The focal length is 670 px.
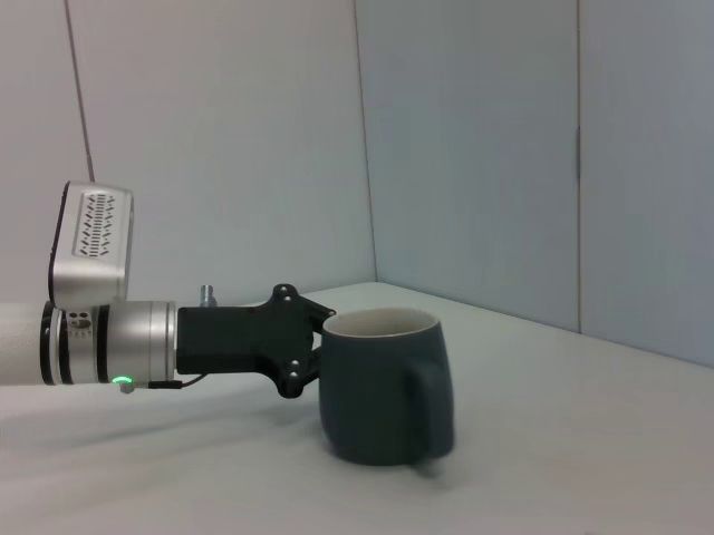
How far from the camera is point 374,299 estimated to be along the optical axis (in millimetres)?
907

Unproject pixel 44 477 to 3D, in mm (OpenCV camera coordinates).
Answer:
(-212, 138, 451)

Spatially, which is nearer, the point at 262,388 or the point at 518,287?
the point at 262,388

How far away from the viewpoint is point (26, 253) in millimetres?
798

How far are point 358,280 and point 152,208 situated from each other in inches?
12.55

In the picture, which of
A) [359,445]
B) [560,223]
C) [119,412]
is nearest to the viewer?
[359,445]

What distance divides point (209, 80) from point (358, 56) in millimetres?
224

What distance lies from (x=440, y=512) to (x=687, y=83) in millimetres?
395

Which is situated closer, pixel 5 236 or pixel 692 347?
pixel 692 347

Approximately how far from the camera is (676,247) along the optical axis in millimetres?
577

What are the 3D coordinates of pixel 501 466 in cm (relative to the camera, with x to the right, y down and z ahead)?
(8.6, 12.4, 42.6)

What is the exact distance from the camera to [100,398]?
59.3cm

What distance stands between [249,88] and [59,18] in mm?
234

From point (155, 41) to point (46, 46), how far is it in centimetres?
12.4

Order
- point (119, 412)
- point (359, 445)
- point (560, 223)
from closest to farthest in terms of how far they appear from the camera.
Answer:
point (359, 445), point (119, 412), point (560, 223)

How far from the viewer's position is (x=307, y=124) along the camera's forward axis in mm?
948

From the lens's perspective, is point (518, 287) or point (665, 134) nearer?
point (665, 134)

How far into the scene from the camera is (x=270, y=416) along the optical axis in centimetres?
52.7

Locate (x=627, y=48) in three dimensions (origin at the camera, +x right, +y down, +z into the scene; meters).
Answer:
(0.227, -0.191, 0.589)

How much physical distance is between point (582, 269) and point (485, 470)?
31.3cm

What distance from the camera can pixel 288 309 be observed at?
18.73 inches

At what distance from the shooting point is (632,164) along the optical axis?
602 millimetres

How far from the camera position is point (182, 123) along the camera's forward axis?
864 millimetres
